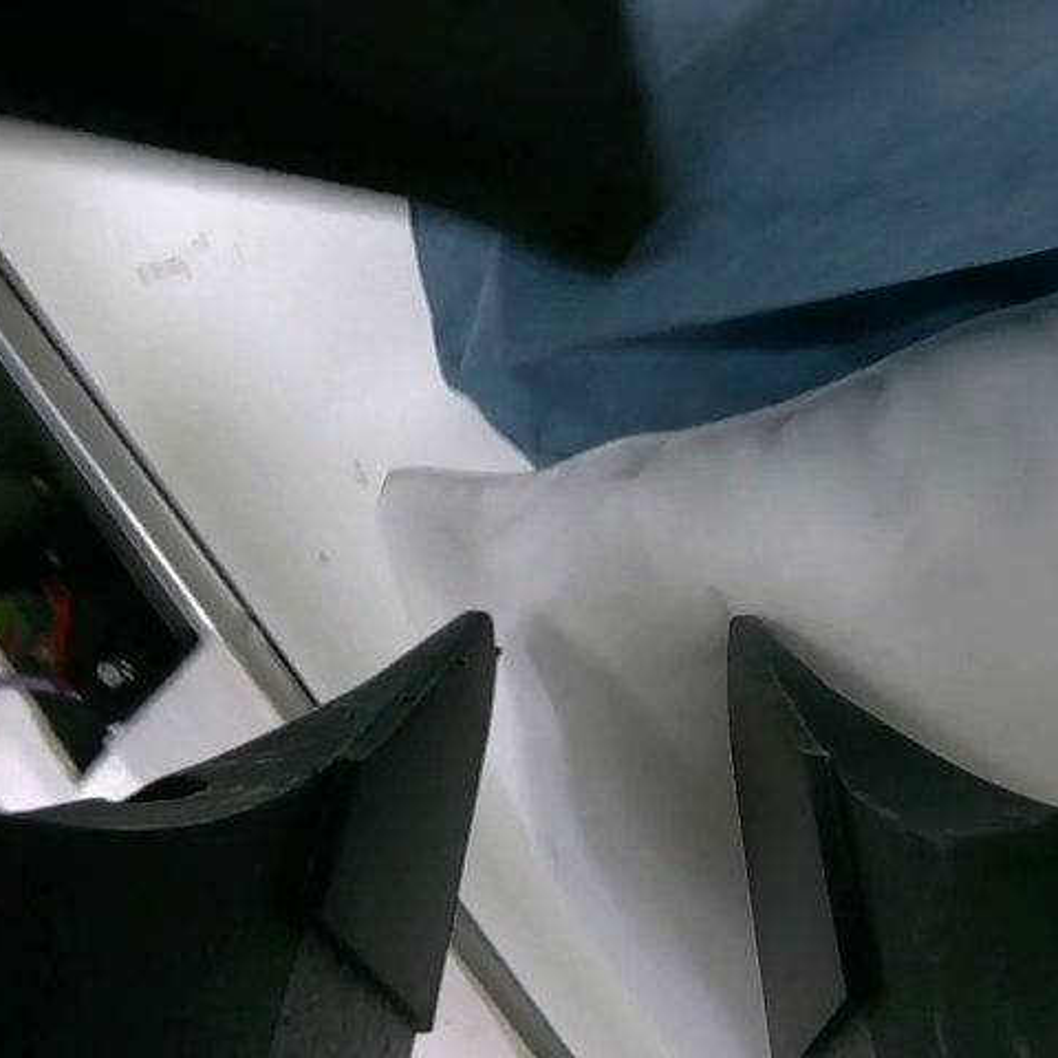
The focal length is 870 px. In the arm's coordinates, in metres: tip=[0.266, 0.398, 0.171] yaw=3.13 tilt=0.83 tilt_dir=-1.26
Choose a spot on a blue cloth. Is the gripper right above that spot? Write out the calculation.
Blue cloth: pixel (869, 153)
Going straight down, the gripper lands at: (617, 628)
Error right in the picture ≈ 0.044 m
Error up in the picture ≈ 0.069 m
Picture right, in the arm's axes = (cos(yaw), sin(yaw)) = (cos(3.13), sin(3.13)) = (-1.000, 0.012)
Picture up, in the arm's axes = (-sin(yaw), cos(yaw)) = (-0.012, -1.000)
Move = error right × picture right + error up × picture up = 0.044 × (-1.000, 0.012) + 0.069 × (-0.012, -1.000) = (-0.045, -0.068) m
Target = tip + move = (0.266, 0.398) + (-0.045, -0.068) = (0.221, 0.330) m
Length of the move = √((-0.045)² + (-0.068)²) = 0.082 m
Lined up (within 0.02 m)? 0.082 ≥ 0.02, so no
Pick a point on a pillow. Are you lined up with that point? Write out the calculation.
Pillow: pixel (1041, 534)
Going straight down, the gripper lands at: (617, 628)
Error right in the picture ≈ 0.068 m
Error up in the picture ≈ 0.020 m
Picture right, in the arm's axes = (cos(yaw), sin(yaw)) = (cos(3.13), sin(3.13)) = (-1.000, 0.012)
Picture up, in the arm's axes = (-sin(yaw), cos(yaw)) = (-0.012, -1.000)
Move = error right × picture right + error up × picture up = 0.068 × (-1.000, 0.012) + 0.020 × (-0.012, -1.000) = (-0.068, -0.019) m
Target = tip + move = (0.266, 0.398) + (-0.068, -0.019) = (0.198, 0.379) m
Length of the move = √((-0.068)² + (-0.019)²) = 0.071 m
Lined up (within 0.02 m)? 0.071 ≥ 0.02, so no
